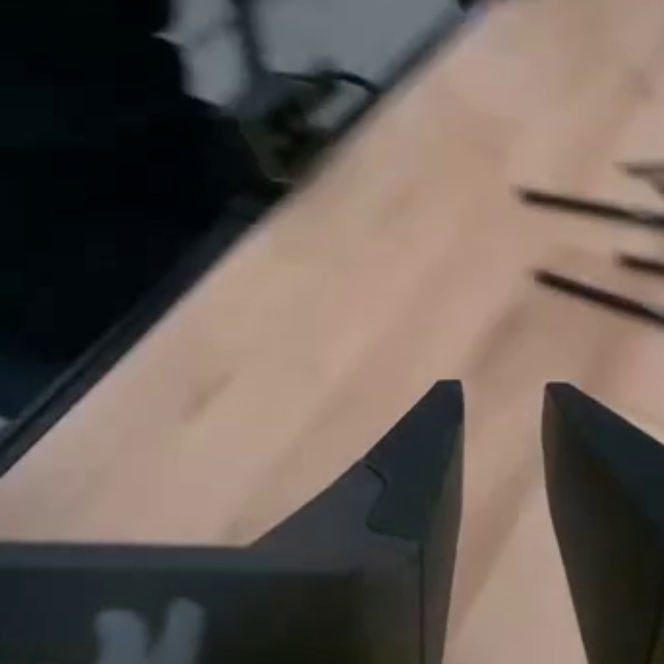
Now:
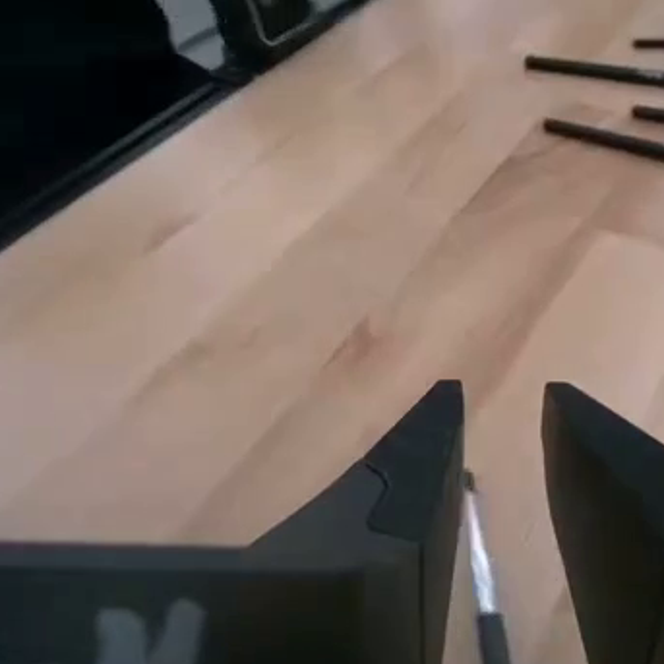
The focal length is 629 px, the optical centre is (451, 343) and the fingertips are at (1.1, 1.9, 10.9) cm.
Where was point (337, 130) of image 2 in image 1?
[347, 279]
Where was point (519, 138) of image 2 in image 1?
[512, 290]
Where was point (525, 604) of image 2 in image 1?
out of view
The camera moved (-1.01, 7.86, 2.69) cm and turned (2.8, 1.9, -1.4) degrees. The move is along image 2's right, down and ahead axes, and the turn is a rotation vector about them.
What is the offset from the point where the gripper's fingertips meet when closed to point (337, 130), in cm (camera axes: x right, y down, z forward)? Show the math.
Same point in image 1: (347, 279)
Lens distortion: small
With the camera's turn undone = (347, 279) rotated by (-2.8, -1.9, 1.4) degrees = (327, 307)
Parallax in y = 307 - 130 = 177 px
Pixels from centre = 307 - 343 = -36 px
Depth = (focal length * move down - pixels from centre * move ahead) / parallax = (629 * 7.86 - (-36) * 2.69) / 177 = (4943.94 - (-96.84)) / 177 = 5040.78 / 177 = 28.5 cm
Right of the camera = (x - centre x) * depth / focal length = (337 - 451) * 28.5 / 629 = -5.2 cm
Down from the camera = (y - centre y) * depth / focal length = (130 - 343) * 28.5 / 629 = -9.7 cm
From the fingertips = (right, down, depth) - fingertips = (-5.2, -9.7, 28.5) - (1.1, 1.9, 10.9) = (-6.3, -11.6, 17.6) cm
Is that point where the fingertips would close? no
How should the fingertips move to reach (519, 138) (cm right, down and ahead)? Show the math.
Same point in image 1: (512, 290)
Lens distortion: small
With the camera's turn undone = (512, 290) rotated by (-2.8, -1.9, 1.4) degrees = (492, 322)
Parallax in y = 322 - 138 = 184 px
Pixels from centre = 322 - 343 = -21 px
Depth = (focal length * move down - pixels from centre * move ahead) / parallax = (629 * 7.86 - (-21) * 2.69) / 184 = (4943.94 - (-56.49)) / 184 = 5000.43 / 184 = 27.2 cm
Right of the camera = (x - centre x) * depth / focal length = (519 - 451) * 27.2 / 629 = 2.9 cm
Down from the camera = (y - centre y) * depth / focal length = (138 - 343) * 27.2 / 629 = -8.9 cm
From the fingertips = (right, down, depth) - fingertips = (2.9, -8.9, 27.2) - (1.1, 1.9, 10.9) = (1.8, -10.8, 16.3) cm
Is that point where the fingertips would close? no
